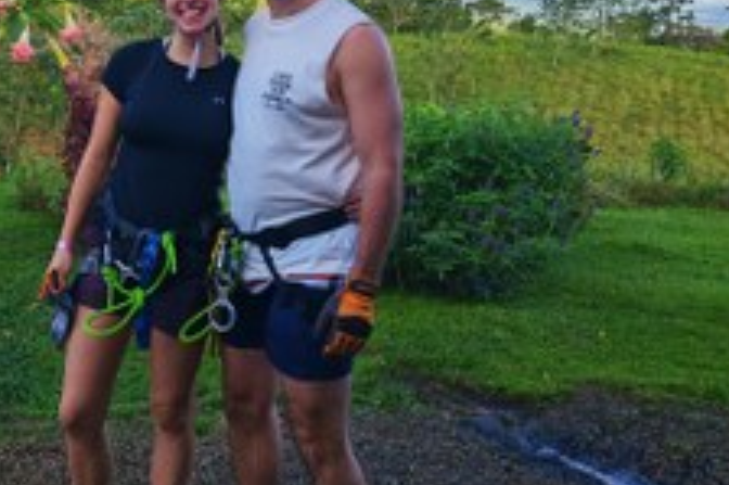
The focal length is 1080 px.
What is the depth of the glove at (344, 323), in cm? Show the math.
Edge pixels: (348, 280), (348, 356)
True size ≈ 17.8 cm
Apparent size = 356 − 280 = 76 px
Depth = focal length × true size ÷ apparent size = 1080 × 17.8 ÷ 76 = 252.9 cm
